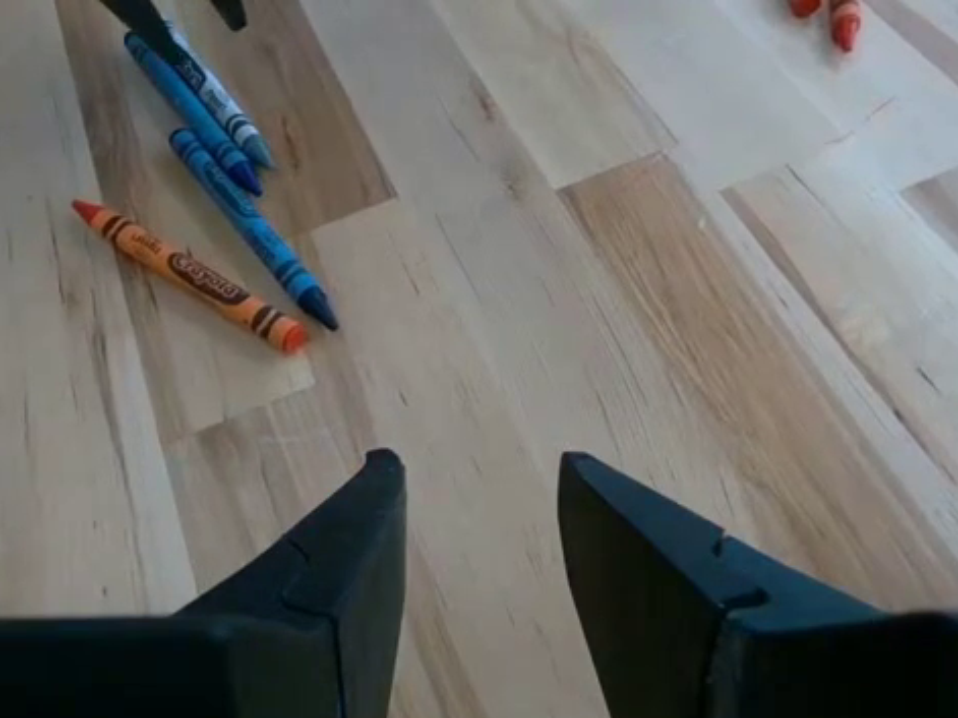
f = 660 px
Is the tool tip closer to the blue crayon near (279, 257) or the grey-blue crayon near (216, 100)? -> blue crayon
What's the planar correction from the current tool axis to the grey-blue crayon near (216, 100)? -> 0.082 m left / 0.062 m up
